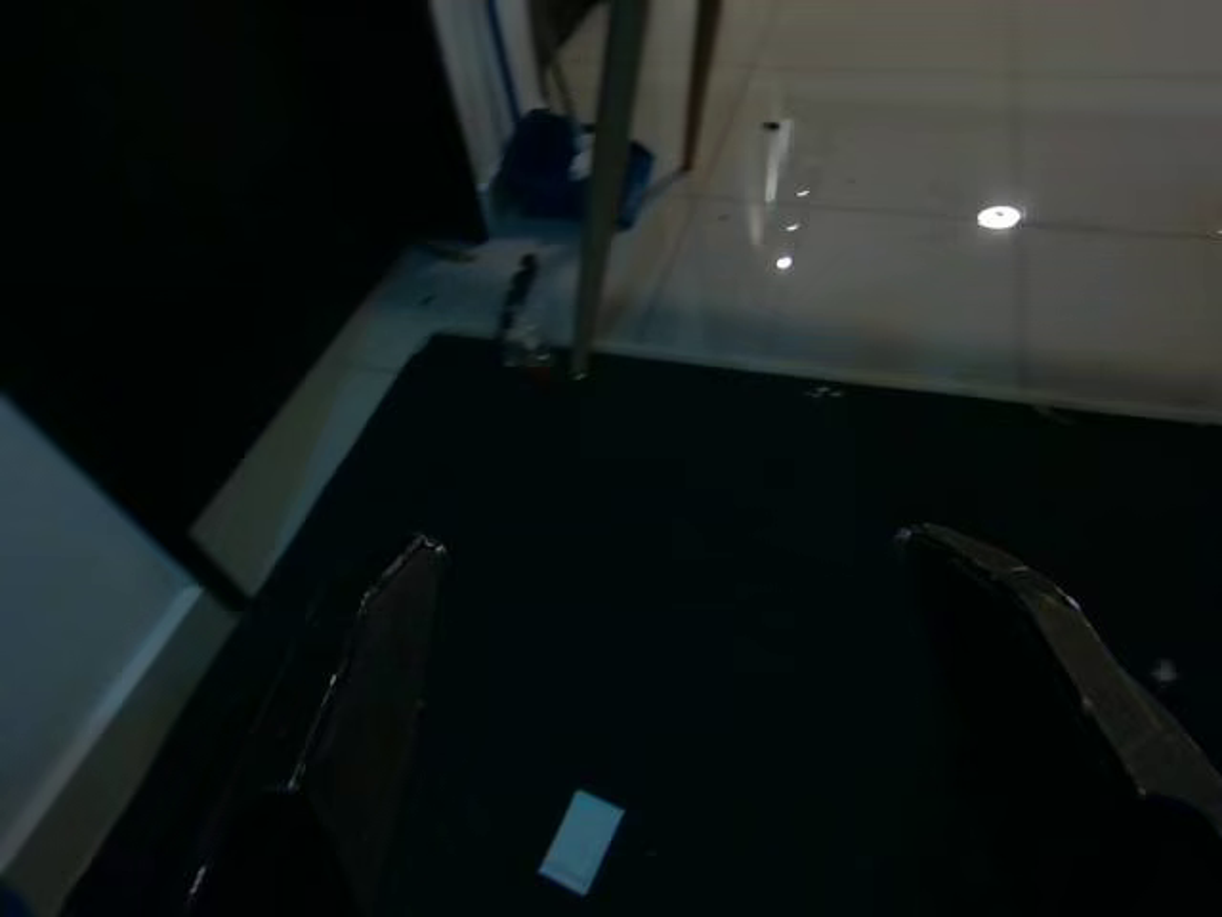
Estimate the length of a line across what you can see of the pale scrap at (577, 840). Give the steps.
True size ≈ 5.3 cm
Edges: (557, 831), (606, 854)
Size in pixels = √((606 - 557)² + (854 - 831)²) = 54 px
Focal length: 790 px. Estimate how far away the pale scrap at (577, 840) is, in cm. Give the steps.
Depth = focal length × true size / size in pixels = 790 × 5.3 / 54 = 77.5 cm
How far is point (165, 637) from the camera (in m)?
0.895
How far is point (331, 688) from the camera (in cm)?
7.4
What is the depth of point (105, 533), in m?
0.822
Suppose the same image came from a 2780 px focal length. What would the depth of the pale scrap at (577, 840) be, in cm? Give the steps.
Depth = focal length × true size / size in pixels = 2780 × 5.3 / 54 = 272.9 cm
